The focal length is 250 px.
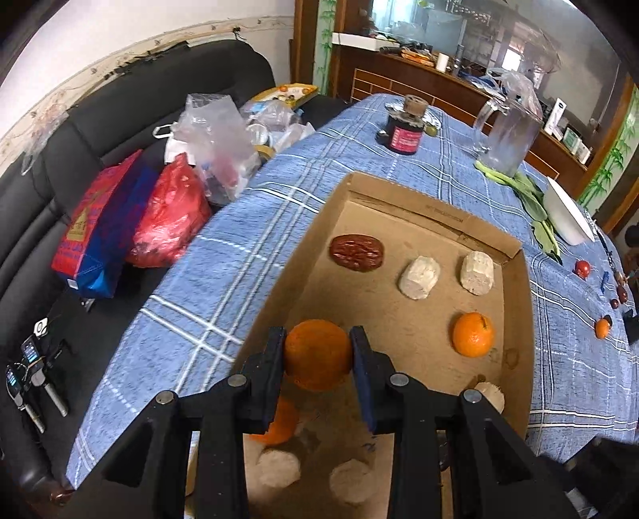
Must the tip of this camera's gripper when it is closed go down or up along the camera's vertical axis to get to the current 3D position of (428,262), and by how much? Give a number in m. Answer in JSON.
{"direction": "up", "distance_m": 0.040}

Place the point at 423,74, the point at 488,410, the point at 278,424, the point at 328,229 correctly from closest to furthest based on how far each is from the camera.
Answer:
1. the point at 488,410
2. the point at 278,424
3. the point at 328,229
4. the point at 423,74

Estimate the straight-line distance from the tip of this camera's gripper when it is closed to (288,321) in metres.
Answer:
0.049

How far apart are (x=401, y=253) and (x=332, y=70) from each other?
1.163m

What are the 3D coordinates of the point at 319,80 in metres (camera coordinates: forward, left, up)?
(1.088, -0.007, 1.058)

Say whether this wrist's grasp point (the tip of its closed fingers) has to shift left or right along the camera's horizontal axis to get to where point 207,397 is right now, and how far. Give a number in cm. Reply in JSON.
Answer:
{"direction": "left", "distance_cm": 3.6}

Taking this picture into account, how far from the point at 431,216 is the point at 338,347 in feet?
0.586

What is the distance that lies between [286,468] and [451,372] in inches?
5.38

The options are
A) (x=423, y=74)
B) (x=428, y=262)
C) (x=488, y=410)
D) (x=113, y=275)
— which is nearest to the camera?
(x=488, y=410)

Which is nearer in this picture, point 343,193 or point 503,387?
point 503,387

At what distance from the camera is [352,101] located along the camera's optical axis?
3.133 feet

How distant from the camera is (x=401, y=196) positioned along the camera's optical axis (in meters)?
0.219

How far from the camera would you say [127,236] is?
0.428 m

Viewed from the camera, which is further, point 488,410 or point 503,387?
point 503,387

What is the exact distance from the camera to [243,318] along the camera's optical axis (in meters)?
0.169

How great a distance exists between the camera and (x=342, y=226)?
0.228m

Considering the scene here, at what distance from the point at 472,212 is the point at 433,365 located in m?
0.208

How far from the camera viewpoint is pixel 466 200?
27.8cm

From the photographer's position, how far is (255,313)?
173mm

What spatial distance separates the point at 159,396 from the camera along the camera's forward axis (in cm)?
6.2

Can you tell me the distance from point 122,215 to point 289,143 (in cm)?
56.5

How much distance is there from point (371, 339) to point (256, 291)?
0.092m

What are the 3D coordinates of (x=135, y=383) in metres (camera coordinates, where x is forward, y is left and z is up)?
(0.125, 0.131, -0.082)

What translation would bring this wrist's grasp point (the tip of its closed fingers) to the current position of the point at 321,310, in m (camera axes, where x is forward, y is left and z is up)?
(0.050, -0.002, 0.003)

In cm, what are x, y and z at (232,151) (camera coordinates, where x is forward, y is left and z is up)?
(56.0, 22.3, 30.4)

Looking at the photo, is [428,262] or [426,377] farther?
[428,262]

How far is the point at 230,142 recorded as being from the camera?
1.779 ft
